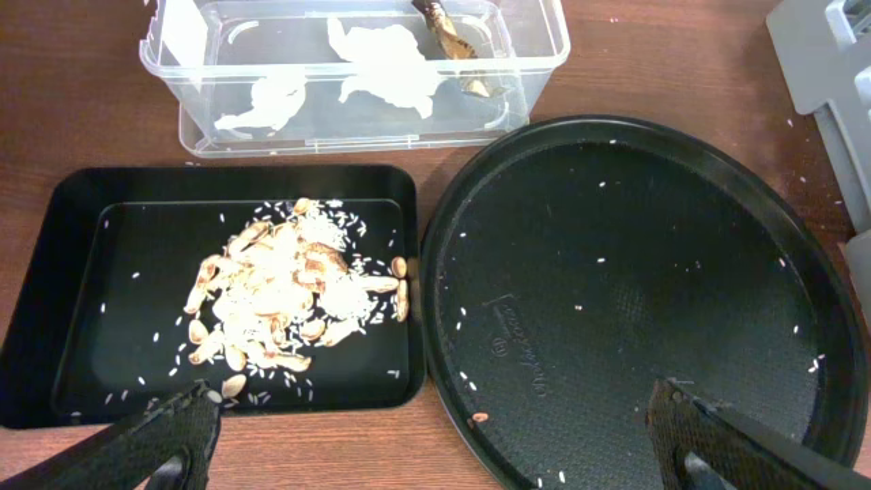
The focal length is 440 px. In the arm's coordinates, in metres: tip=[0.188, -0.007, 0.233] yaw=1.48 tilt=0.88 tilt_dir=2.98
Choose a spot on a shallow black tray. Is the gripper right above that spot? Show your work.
Shallow black tray: at (134, 222)
Spot straight below the gripper: (403, 432)
Offset right in the image: about -0.226 m
Offset up in the image: about 0.156 m
Image right, in the arm's axes = (cos(yaw), sin(yaw)) = (cos(1.48), sin(1.48)) = (0.091, 0.996)
Image up, in the arm's axes = (-sin(yaw), cos(yaw)) = (-0.996, 0.091)
Move = offset right * image right + offset up * image up = -0.226 * (0.091, 0.996) + 0.156 * (-0.996, 0.091) = (-0.176, -0.211) m
Target = tip + move = (0.188, -0.007) + (-0.176, -0.211) = (0.012, -0.218) m
Length of the move = sqrt((-0.176)^2 + (-0.211)^2) = 0.275 m
Lined up (within 0.02 m)? 0.275 >= 0.02, so no
